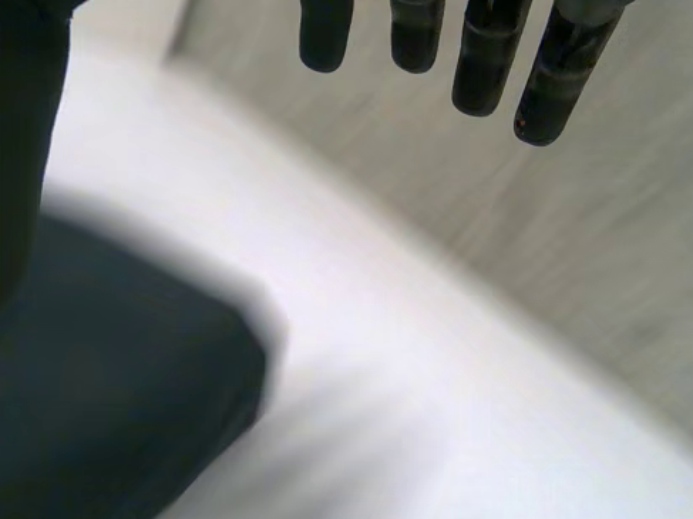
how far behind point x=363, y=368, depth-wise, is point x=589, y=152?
18.9 cm

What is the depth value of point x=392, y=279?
56.6 cm

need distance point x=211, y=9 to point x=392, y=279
55.6 cm

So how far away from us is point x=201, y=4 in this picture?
86.2 cm

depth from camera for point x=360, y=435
34.4 cm

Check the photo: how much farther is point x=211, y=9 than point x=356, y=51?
12.4 cm

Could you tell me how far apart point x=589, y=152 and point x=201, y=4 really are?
61.6 cm

